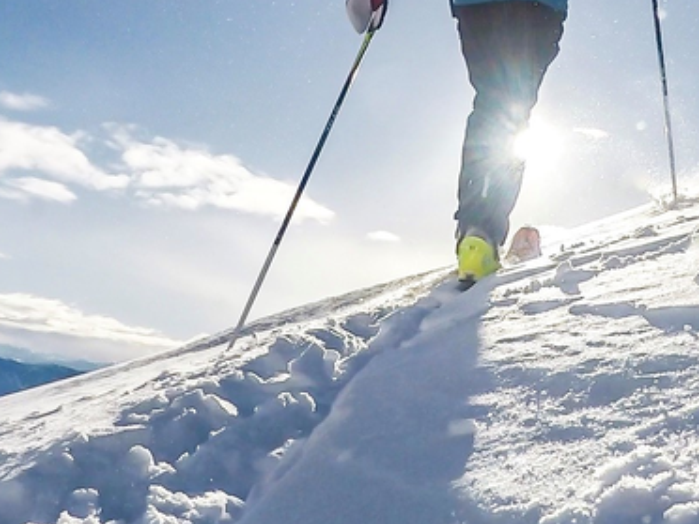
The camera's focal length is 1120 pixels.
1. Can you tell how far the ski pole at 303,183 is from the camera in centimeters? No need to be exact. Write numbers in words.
three hundred ninety-five centimetres
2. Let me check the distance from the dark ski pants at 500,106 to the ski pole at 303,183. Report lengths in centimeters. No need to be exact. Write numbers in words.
seventy-six centimetres
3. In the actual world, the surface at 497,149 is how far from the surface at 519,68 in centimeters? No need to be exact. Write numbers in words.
thirty centimetres
